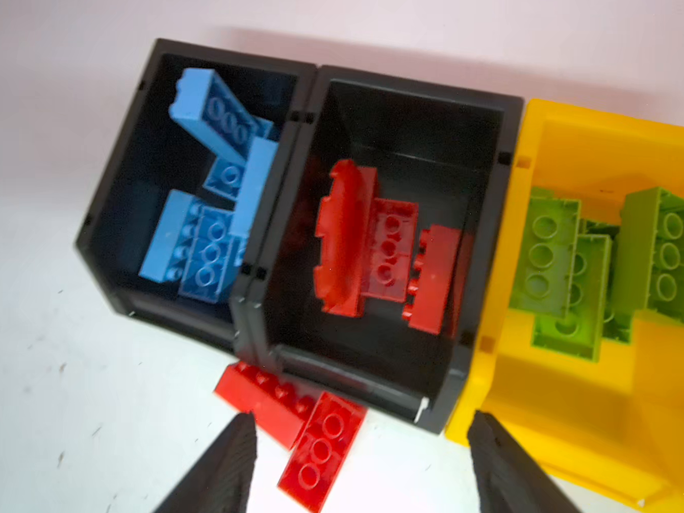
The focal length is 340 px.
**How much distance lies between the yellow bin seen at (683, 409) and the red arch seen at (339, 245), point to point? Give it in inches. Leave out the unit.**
7.7

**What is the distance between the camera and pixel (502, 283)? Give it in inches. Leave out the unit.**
6.7

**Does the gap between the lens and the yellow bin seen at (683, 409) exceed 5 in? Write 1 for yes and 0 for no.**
1

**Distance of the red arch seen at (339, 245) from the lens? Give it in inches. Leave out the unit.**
8.1

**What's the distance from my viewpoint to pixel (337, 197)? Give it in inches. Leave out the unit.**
8.2

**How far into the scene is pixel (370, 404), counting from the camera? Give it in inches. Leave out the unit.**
8.4

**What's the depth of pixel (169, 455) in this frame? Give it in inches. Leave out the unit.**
10.7

